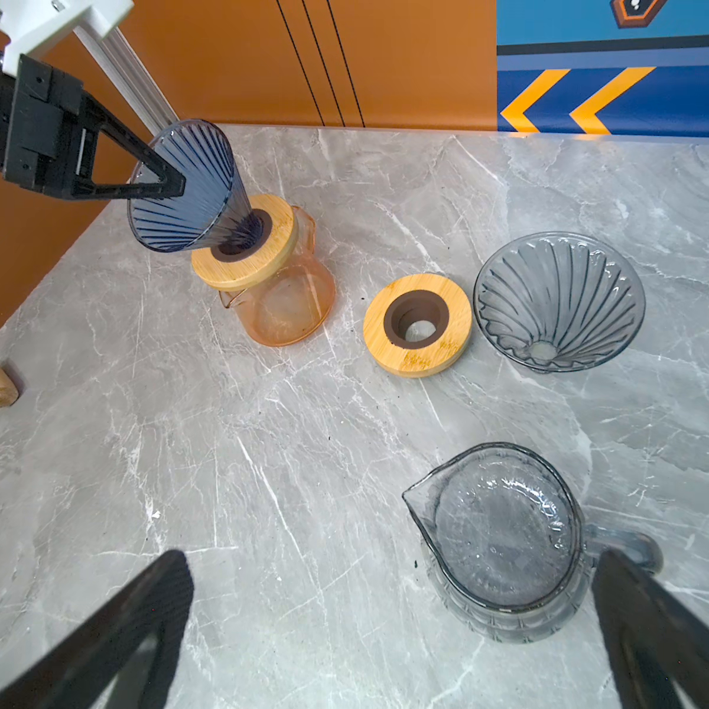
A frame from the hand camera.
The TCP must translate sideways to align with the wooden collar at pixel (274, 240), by 4.0 inches left.
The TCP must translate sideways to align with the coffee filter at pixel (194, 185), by 6.3 inches left.
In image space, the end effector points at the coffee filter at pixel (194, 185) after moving up.
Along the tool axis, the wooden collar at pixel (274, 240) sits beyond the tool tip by 11.1 inches.
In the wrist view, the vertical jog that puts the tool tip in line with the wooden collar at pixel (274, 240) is 0.3 inches up.
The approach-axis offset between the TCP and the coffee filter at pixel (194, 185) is 11.1 inches.
